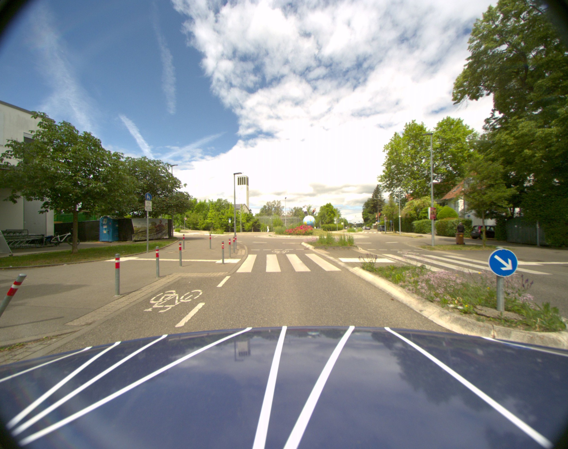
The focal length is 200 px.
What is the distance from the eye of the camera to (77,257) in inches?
390

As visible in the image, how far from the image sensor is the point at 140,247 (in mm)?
13360

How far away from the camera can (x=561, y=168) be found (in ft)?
44.7

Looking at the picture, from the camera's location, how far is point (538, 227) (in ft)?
44.6

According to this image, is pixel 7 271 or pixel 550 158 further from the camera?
pixel 550 158

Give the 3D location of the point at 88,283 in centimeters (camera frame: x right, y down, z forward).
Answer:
(-587, 168, 596)

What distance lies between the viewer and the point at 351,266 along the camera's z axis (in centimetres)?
775

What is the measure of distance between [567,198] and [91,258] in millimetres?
26126

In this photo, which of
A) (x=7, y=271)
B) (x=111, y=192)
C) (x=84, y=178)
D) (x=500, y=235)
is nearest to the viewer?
(x=7, y=271)

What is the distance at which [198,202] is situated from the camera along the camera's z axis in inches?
2156

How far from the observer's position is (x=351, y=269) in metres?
7.21

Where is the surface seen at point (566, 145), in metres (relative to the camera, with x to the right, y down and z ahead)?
(15.09, -4.35, 10.71)

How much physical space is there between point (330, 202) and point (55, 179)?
61.1m

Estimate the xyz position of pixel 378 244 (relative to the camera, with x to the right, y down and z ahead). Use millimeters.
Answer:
(8015, 1502, 17053)

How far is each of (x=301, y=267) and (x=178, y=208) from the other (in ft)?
48.7

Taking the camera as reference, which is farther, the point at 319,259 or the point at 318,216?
the point at 318,216

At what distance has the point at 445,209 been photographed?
2697 cm

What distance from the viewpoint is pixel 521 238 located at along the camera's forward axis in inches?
591

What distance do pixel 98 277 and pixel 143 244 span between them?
9.63m

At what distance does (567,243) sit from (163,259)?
2227cm

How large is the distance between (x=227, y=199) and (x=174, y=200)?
4338cm

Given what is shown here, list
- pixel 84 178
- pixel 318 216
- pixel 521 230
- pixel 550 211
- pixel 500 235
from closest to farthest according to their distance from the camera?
pixel 84 178 < pixel 550 211 < pixel 521 230 < pixel 500 235 < pixel 318 216

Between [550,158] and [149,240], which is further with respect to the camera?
[149,240]
